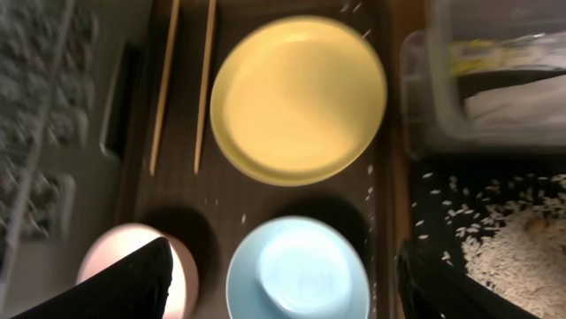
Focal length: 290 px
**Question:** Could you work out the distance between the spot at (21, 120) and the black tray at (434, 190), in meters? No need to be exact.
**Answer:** 0.39 m

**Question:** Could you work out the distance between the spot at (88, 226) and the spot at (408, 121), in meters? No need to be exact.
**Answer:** 0.36 m

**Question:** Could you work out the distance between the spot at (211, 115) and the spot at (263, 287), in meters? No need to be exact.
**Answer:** 0.19 m

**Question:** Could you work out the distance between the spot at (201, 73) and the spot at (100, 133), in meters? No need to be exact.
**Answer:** 0.14 m

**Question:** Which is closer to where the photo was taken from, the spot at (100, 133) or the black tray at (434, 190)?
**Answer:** the black tray at (434, 190)

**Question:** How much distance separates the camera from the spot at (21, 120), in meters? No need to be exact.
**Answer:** 0.26 m

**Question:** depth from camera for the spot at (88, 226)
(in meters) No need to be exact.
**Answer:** 0.31 m

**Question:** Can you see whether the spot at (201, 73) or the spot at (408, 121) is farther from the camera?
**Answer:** the spot at (201, 73)

